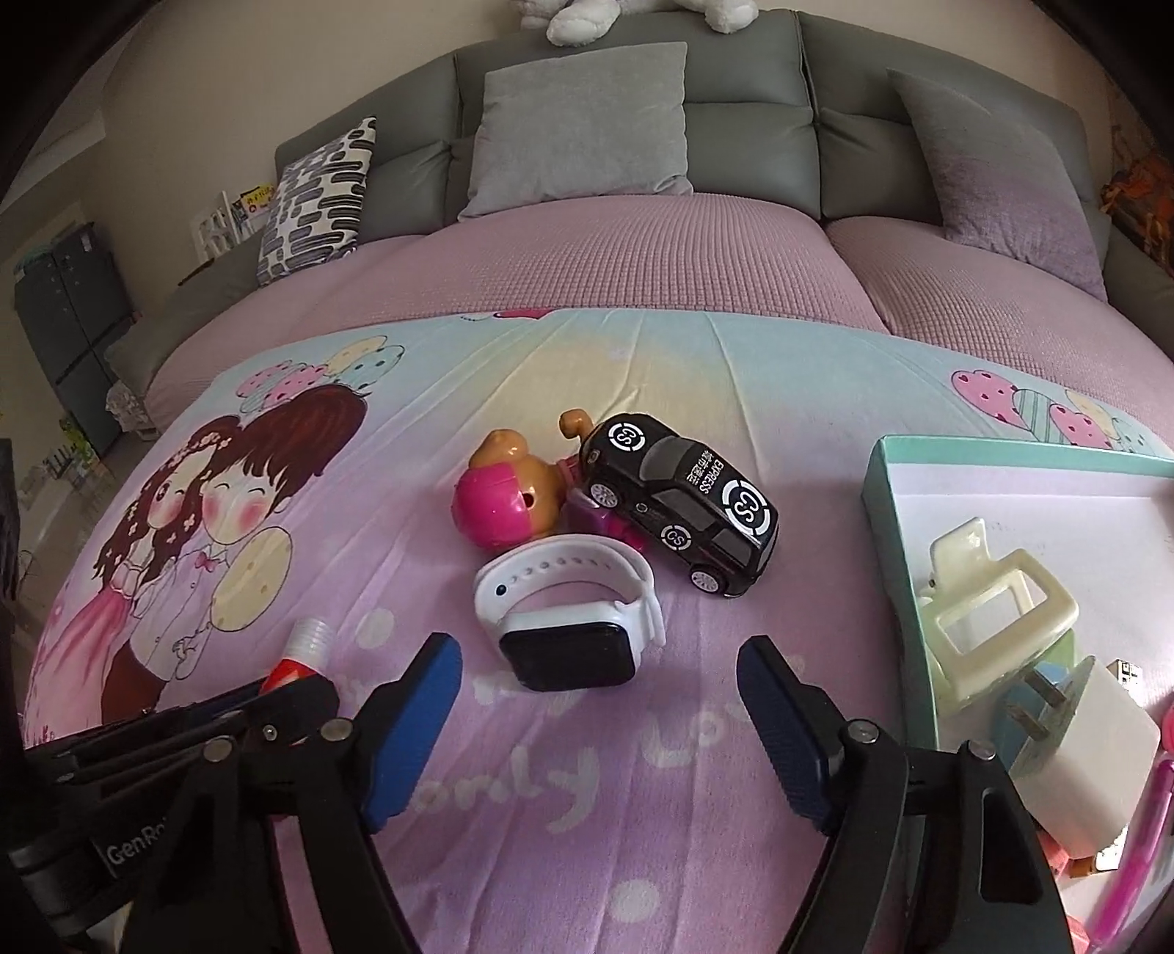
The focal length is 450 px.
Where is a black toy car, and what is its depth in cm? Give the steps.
Position in the image: (682, 505)
Opposite edges: (594, 430), (766, 567)
Span in pixels = sqrt((766 - 594)^2 + (567 - 430)^2) = 220 px
Real span: about 7.0 cm
Depth = focal length * real span / span in pixels = 450 * 7.0 / 220 = 14.3 cm
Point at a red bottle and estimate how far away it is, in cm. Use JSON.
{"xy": [296, 660], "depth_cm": 13.4}
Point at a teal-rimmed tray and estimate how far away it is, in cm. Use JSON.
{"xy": [888, 485], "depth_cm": 12.7}
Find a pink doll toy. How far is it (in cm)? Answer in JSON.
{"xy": [498, 498], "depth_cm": 14.7}
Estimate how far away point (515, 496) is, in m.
0.148
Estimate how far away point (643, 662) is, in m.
0.137
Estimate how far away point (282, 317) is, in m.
0.580
